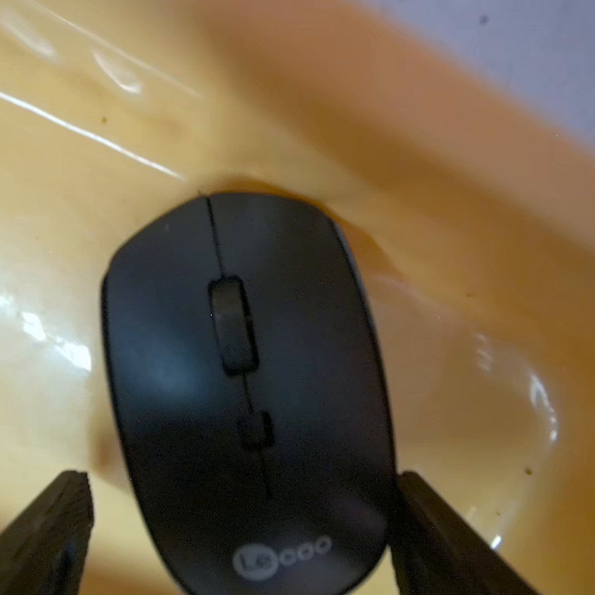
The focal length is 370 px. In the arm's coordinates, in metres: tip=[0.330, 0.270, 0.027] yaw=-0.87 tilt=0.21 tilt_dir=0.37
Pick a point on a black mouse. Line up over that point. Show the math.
Black mouse: pixel (246, 377)
Where the gripper would land: (254, 495)
Error right in the picture ≈ -0.002 m
Error up in the picture ≈ 0.035 m
Picture right, in the arm's axes = (cos(yaw), sin(yaw)) = (cos(-0.87), sin(-0.87)) = (0.645, -0.764)
Picture up, in the arm's axes = (-sin(yaw), cos(yaw)) = (0.764, 0.645)
Move = error right × picture right + error up × picture up = -0.002 × (0.645, -0.764) + 0.035 × (0.764, 0.645) = (0.025, 0.024) m
Target = tip + move = (0.330, 0.270) + (0.025, 0.024) = (0.355, 0.294) m
Distance to move = √(0.025² + 0.024²) = 0.035 m
Lined up to begin with (within 0.02 m)? 0.035 ≥ 0.02, so no
